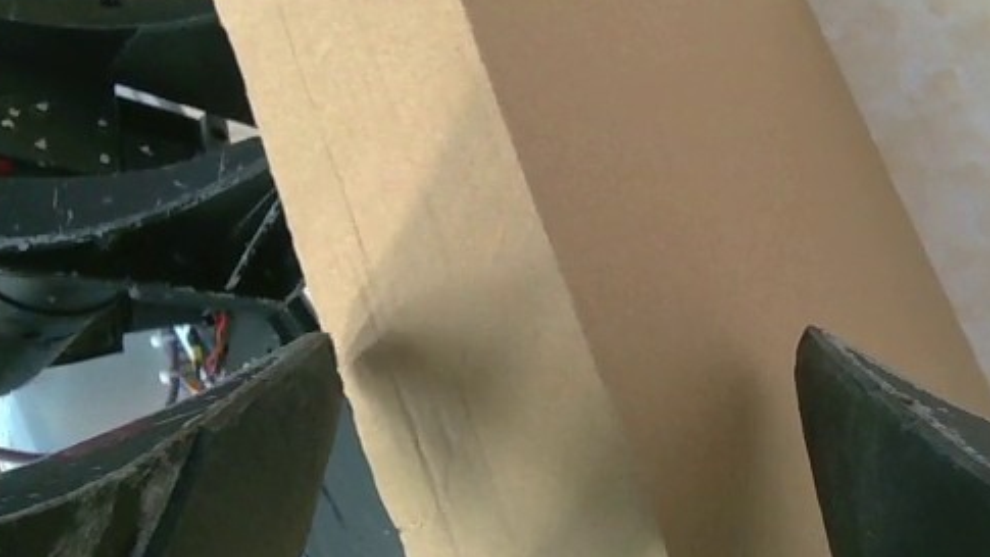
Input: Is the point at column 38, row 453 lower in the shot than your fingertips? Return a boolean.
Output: true
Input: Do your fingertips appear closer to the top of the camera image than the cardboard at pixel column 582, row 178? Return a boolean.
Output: false
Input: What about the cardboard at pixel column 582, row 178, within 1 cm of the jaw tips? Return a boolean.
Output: false
